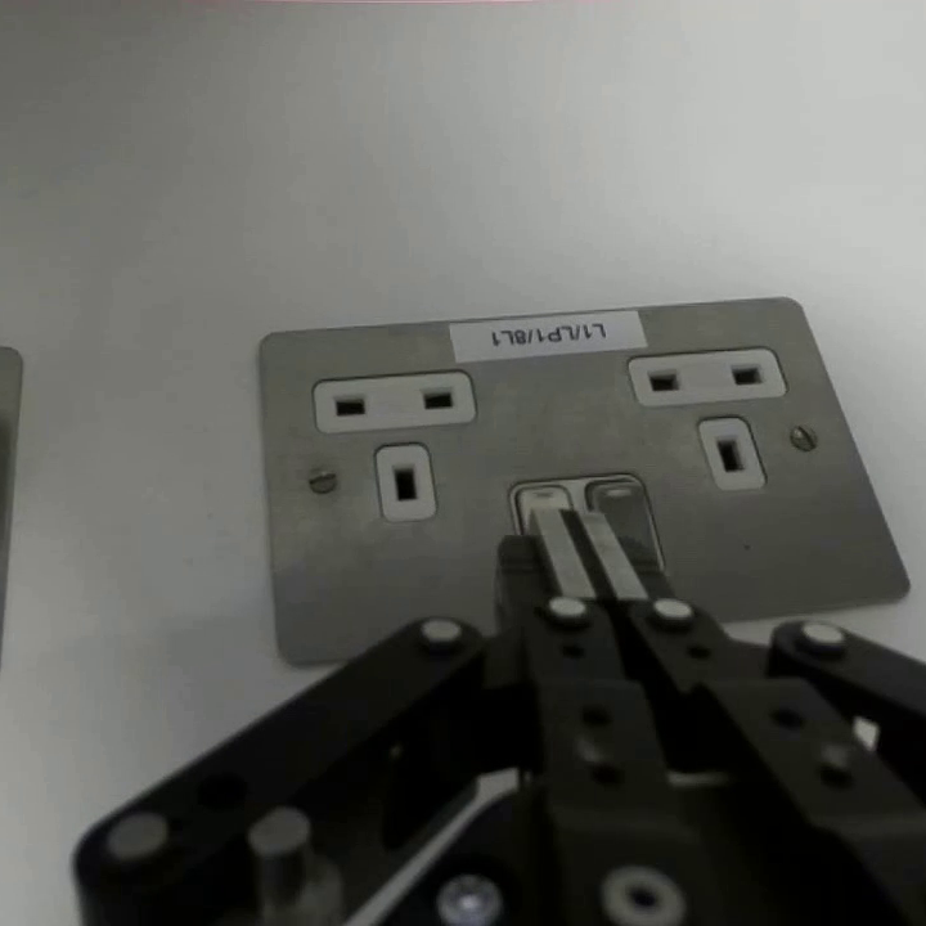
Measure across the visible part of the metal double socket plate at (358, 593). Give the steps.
True size ≈ 14.7 cm
Edges: (266, 502), (854, 441)
Size in the image = sqrt((854 - 266)^2 + (502 - 441)^2) = 591 px
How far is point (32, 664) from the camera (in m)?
0.189
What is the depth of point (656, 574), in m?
0.144
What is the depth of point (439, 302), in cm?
23.5
